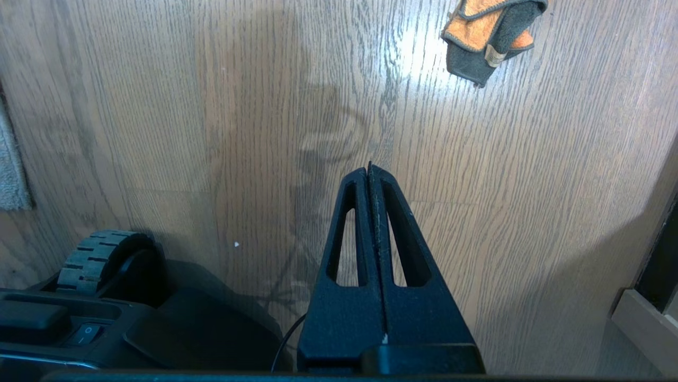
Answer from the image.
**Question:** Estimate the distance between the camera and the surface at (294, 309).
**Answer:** Depth: 54.9 cm.

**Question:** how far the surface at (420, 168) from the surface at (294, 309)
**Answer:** That's roughly 30.2 cm.

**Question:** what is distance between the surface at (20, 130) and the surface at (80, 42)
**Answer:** I'd say 16.4 cm.

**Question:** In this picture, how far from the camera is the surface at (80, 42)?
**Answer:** Close to 42.1 cm.

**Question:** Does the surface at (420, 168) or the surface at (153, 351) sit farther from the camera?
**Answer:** It would be the surface at (420, 168).

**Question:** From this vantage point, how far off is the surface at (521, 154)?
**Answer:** Maybe 44.0 cm.

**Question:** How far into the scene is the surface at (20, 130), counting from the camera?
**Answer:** 46.8 cm from the camera.

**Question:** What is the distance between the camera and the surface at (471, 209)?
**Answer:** 47.1 cm from the camera.

